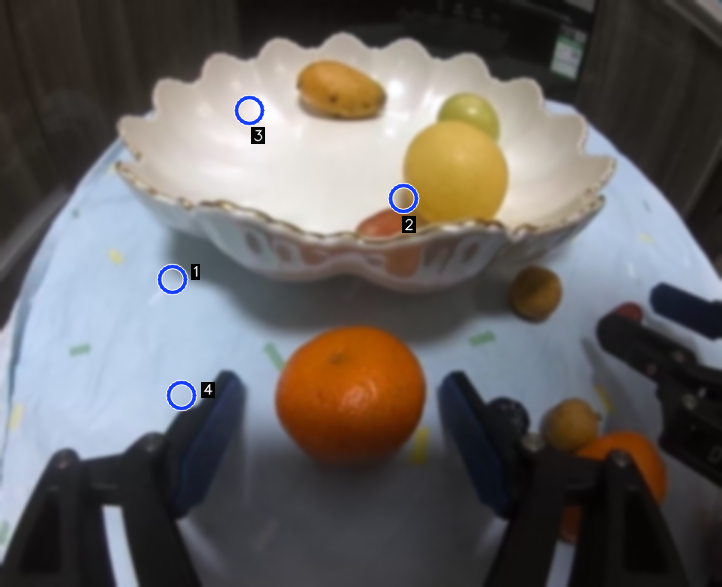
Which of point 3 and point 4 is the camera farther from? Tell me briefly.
Point 3, it's more distant.
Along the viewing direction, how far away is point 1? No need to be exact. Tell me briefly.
Somewhere near 148 mm.
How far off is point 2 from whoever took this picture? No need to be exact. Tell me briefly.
Point 2 sits about 188 mm away.
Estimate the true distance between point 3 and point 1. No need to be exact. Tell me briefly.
That's roughly 154 mm.
